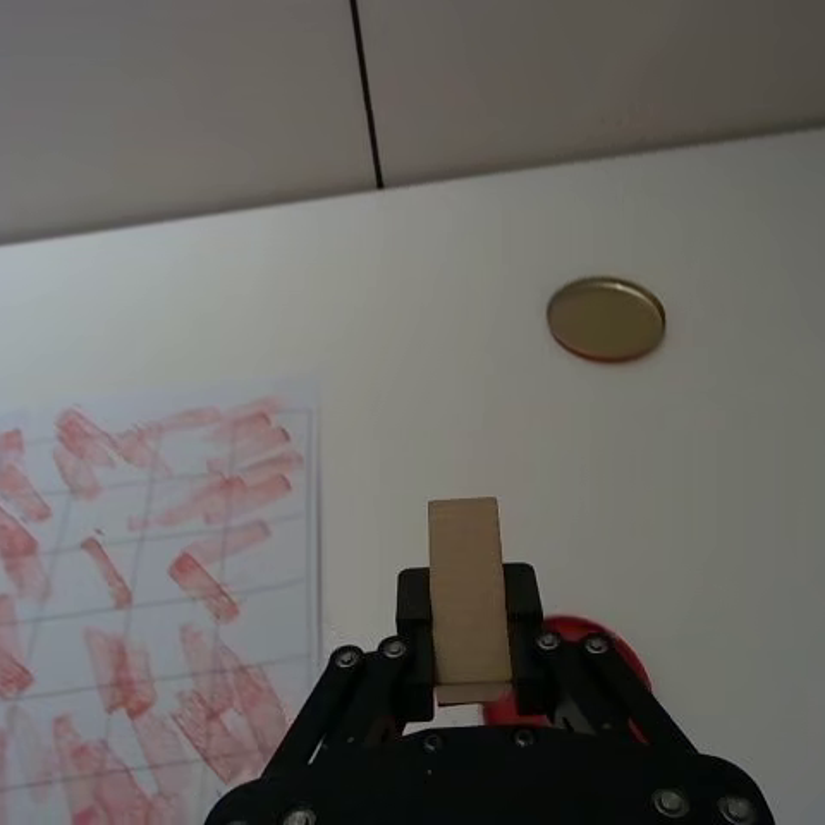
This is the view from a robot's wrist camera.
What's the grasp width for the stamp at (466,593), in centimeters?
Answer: 1.8 cm
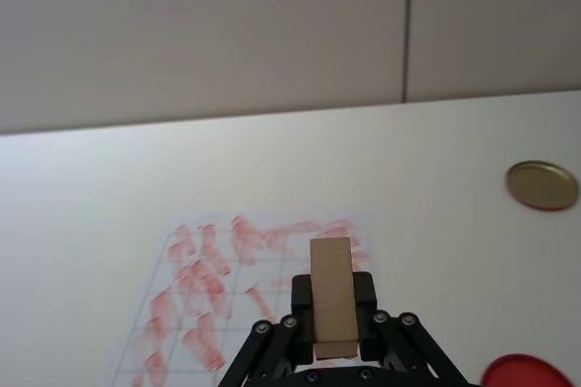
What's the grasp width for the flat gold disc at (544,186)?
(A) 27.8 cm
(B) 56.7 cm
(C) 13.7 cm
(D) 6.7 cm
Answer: (D) 6.7 cm
